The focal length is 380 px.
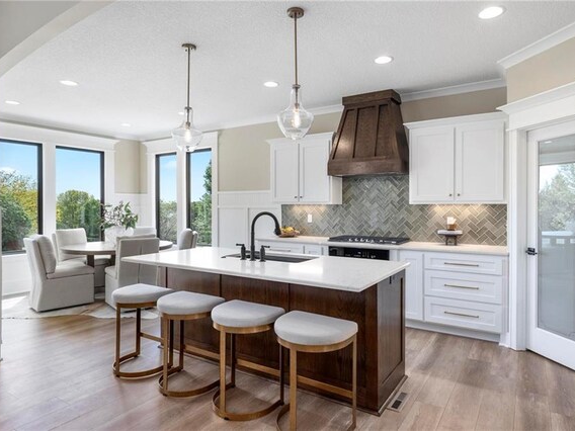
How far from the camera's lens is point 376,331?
242 cm

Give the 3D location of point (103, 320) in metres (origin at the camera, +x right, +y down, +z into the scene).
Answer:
(-2.12, 1.21, 4.45)

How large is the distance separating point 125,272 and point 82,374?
193 cm

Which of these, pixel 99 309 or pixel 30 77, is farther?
pixel 99 309

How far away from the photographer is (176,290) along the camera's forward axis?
3.44 meters

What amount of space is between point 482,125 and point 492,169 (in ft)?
1.52

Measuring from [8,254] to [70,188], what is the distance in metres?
1.43

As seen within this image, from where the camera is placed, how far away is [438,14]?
2697 millimetres

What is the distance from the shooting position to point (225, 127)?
20.8 feet

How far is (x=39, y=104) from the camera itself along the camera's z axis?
519 centimetres

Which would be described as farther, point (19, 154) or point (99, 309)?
point (19, 154)

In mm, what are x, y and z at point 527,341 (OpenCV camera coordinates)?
(2233, 1170, 3466)

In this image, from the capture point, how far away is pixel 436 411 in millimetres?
2433

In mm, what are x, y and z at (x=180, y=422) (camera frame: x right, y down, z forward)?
(-651, 1264, 2343)

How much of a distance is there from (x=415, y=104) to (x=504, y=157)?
1.30 meters

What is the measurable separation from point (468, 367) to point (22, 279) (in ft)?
20.5

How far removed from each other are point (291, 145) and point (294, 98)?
2.46 metres

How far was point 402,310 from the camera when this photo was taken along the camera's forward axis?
2821mm

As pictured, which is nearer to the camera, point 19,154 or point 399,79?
point 399,79

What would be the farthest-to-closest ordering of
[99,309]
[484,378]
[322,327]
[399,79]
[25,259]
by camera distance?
[25,259] → [99,309] → [399,79] → [484,378] → [322,327]

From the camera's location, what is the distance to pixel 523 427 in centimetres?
224

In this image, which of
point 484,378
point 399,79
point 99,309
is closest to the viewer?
point 484,378

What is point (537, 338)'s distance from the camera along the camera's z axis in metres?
3.37
